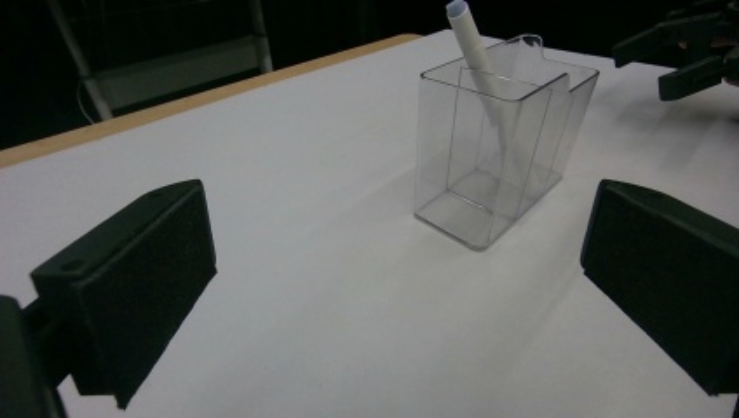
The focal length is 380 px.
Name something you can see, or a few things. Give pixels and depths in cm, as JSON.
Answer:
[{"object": "pen", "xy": [471, 44], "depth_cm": 23.7}, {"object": "container", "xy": [497, 164], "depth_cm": 20.9}]

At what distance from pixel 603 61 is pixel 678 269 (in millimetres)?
610

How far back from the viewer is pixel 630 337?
19.2 cm

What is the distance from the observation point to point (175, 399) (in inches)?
6.91

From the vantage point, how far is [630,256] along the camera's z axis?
7.6 centimetres

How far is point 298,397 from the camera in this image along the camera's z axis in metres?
0.17

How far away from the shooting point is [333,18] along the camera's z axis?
233.6 centimetres

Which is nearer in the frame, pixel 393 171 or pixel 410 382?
pixel 410 382

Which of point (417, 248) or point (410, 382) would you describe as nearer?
point (410, 382)

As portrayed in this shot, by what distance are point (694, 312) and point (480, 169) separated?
0.520ft

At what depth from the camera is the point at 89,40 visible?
1.45m

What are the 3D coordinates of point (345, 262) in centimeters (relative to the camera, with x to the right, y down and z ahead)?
(-1.5, 3.4, 24.4)

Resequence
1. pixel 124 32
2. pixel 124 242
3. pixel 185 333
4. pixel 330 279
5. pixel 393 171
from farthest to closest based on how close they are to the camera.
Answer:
pixel 124 32, pixel 393 171, pixel 330 279, pixel 185 333, pixel 124 242

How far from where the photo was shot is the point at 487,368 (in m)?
0.18

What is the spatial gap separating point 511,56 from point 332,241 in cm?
18.9

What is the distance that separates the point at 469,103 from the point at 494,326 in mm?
119

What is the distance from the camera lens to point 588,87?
0.25 metres

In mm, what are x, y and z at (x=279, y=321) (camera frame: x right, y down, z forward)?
(-50, 62, 209)
